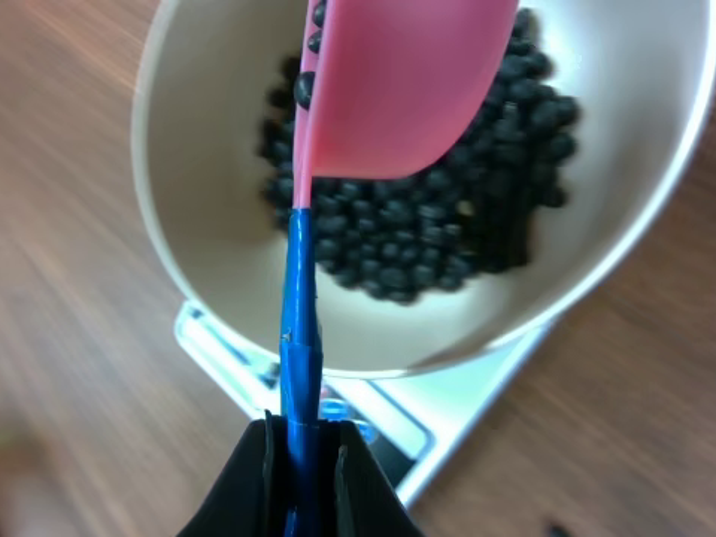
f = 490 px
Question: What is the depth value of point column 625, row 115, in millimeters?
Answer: approx. 149 mm

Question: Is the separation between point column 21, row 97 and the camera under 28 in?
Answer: yes

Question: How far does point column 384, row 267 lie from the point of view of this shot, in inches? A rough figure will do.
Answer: approx. 7 in

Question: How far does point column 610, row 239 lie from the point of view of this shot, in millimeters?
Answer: approx. 118 mm

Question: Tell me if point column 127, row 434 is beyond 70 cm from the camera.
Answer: no

